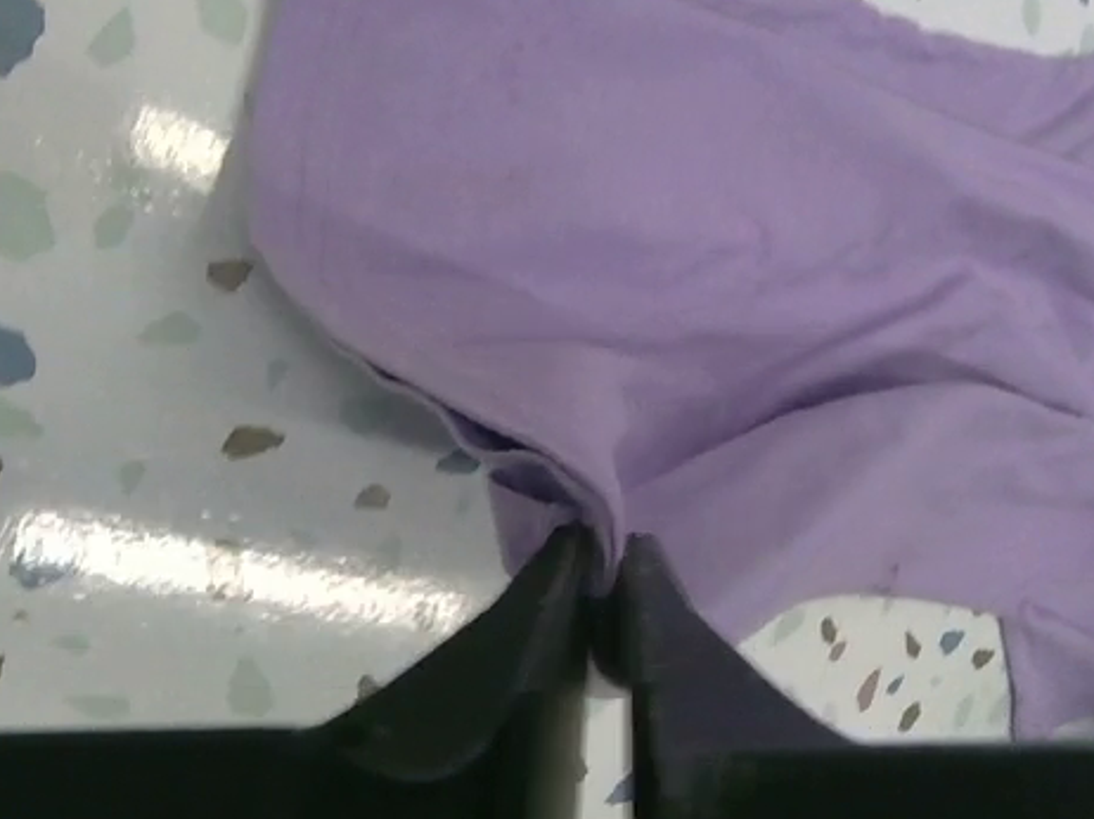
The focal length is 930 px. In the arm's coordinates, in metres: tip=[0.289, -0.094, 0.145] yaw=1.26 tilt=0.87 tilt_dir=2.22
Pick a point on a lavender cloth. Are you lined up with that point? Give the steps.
Lavender cloth: pixel (808, 289)
Where the gripper would land if lowered vertically: (343, 413)
Gap right in the image ~ 0.175 m
Gap up in the image ~ 0.030 m
Image right, in the arm's axes = (cos(yaw), sin(yaw)) = (cos(1.26), sin(1.26)) = (0.306, 0.952)
Image up, in the arm's axes = (-sin(yaw), cos(yaw)) = (-0.952, 0.306)
Move = gap right * image right + gap up * image up = 0.175 * (0.306, 0.952) + 0.030 * (-0.952, 0.306) = (0.025, 0.176) m
Target = tip + move = (0.289, -0.094) + (0.025, 0.176) = (0.314, 0.082) m
Distance to move = sqrt(0.025**2 + 0.176**2) = 0.178 m
Lined up (within 0.02 m)? 0.178 >= 0.02, so no
